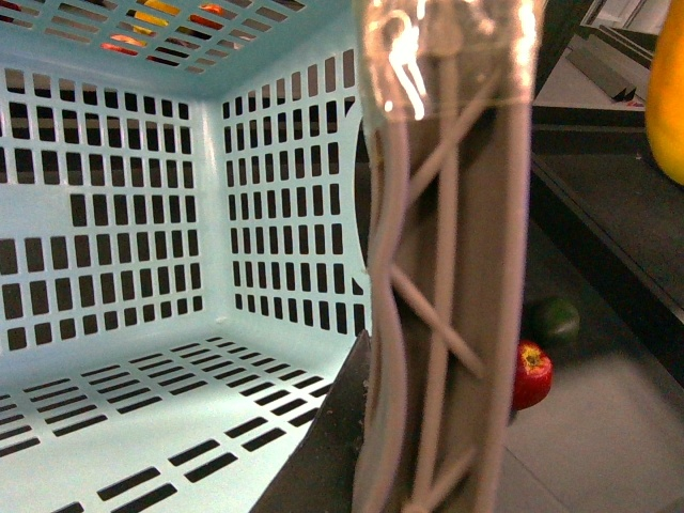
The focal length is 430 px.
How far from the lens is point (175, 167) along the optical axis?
33.7 cm

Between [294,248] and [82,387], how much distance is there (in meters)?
0.162

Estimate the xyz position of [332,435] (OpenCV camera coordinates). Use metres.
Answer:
(-0.001, 0.029, 0.071)

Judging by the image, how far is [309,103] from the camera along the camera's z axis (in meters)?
0.275

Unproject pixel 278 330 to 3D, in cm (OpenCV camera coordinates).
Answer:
(-4.8, 5.2, 32.2)

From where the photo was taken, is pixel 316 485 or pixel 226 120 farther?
pixel 226 120

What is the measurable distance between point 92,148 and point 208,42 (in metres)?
0.103

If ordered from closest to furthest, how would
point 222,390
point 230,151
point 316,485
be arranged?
point 316,485 → point 222,390 → point 230,151

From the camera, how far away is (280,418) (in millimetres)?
235

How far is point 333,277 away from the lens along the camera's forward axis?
0.291 m

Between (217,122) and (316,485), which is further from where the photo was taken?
(217,122)

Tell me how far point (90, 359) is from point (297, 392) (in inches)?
5.83

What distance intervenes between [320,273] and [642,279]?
2.272 ft

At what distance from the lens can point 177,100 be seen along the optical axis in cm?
31.5

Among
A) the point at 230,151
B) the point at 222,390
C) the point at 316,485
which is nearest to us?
the point at 316,485

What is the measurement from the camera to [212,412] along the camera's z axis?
0.785ft

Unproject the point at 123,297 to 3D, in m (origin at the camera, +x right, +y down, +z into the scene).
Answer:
(-0.158, 0.026, 0.307)

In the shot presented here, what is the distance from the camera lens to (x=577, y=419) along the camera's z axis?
576 mm

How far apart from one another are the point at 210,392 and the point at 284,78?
0.209m

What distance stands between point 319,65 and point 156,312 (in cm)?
20.8

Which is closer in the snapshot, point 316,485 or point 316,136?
point 316,485

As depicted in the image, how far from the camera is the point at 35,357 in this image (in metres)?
0.270

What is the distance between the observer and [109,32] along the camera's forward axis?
245 mm
